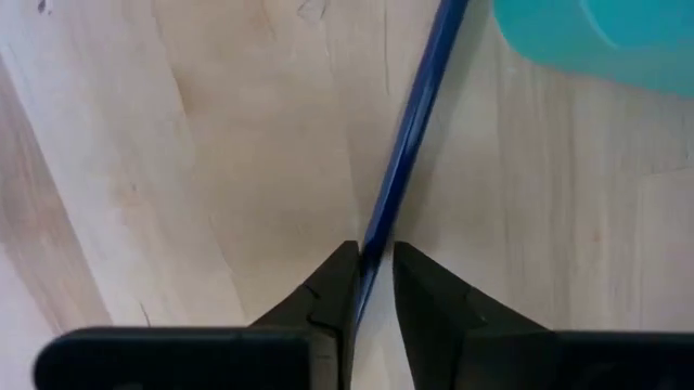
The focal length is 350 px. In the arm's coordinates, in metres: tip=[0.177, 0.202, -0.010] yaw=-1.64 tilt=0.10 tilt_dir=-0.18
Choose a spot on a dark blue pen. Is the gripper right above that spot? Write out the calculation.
Dark blue pen: pixel (418, 99)
Going straight down, the gripper lands at: (381, 258)
Offset right in the picture ≈ 0.010 m
Offset up in the picture ≈ 0.048 m
Picture right, in the arm's axes = (cos(yaw), sin(yaw)) = (cos(-1.64), sin(-1.64)) = (-0.069, -0.998)
Picture up, in the arm's axes = (-sin(yaw), cos(yaw)) = (0.998, -0.069)
Move = offset right × picture right + offset up × picture up = 0.010 × (-0.069, -0.998) + 0.048 × (0.998, -0.069) = (0.047, -0.013) m
New position = tip + move = (0.177, 0.202) + (0.047, -0.013) = (0.224, 0.189) m
Distance to move = √(0.047² + (-0.013)²) = 0.049 m
Lined up (within 0.02 m)? 0.049 ≥ 0.02, so no
